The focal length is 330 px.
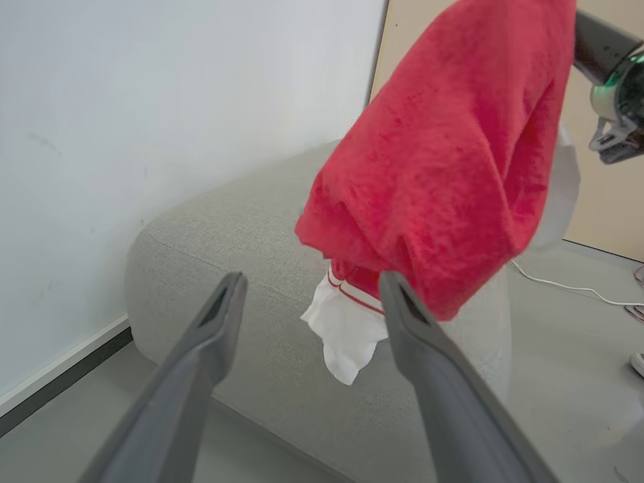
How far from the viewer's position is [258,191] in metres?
0.564

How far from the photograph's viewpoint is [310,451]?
436 millimetres

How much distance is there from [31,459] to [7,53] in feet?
1.892

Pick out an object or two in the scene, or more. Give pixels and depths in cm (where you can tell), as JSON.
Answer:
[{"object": "hanging clothing", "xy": [445, 167]}, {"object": "seat", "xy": [224, 227], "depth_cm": 46.9}]

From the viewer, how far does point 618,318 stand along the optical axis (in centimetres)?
103.8

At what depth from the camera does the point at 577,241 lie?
4.863 ft

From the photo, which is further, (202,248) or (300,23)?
(300,23)

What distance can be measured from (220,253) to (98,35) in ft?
1.189

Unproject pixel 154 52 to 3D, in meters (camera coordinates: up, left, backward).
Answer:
(0.319, 0.281, -0.537)

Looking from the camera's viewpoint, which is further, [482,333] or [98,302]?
[98,302]

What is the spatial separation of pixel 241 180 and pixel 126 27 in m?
0.292

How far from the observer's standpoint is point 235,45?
2.311 feet

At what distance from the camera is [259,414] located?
0.453m

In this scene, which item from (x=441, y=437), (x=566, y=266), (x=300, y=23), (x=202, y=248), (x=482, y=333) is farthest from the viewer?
(x=566, y=266)

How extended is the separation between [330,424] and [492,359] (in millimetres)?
207

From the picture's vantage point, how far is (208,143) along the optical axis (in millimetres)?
726

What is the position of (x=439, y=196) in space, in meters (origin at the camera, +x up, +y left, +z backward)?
(0.018, -0.048, -0.136)

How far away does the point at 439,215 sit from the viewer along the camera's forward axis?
0.136 m
